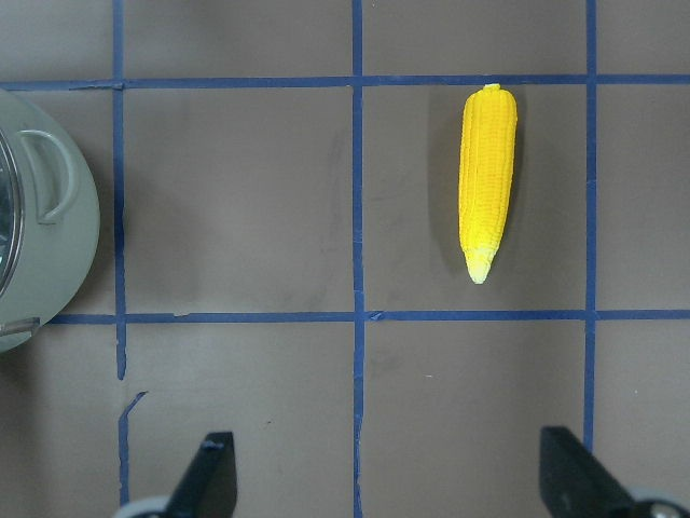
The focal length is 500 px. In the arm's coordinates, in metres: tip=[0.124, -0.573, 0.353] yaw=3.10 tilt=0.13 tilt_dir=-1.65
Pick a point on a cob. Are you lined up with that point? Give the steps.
Cob: at (490, 116)
Where the gripper would land: (361, 326)
Error right in the image: about 0.122 m
Error up in the image: about 0.196 m
Image right, in the arm's axes = (cos(yaw), sin(yaw)) = (cos(3.10), sin(3.10)) = (-0.999, 0.042)
Image up, in the arm's axes = (-sin(yaw), cos(yaw)) = (-0.042, -0.999)
Move = error right * image right + error up * image up = 0.122 * (-0.999, 0.042) + 0.196 * (-0.042, -0.999) = (-0.130, -0.191) m
New position = tip + move = (0.124, -0.573) + (-0.130, -0.191) = (-0.006, -0.764) m
Length of the move = sqrt((-0.130)^2 + (-0.191)^2) = 0.231 m
Lined up (within 0.02 m)? 0.231 >= 0.02, so no
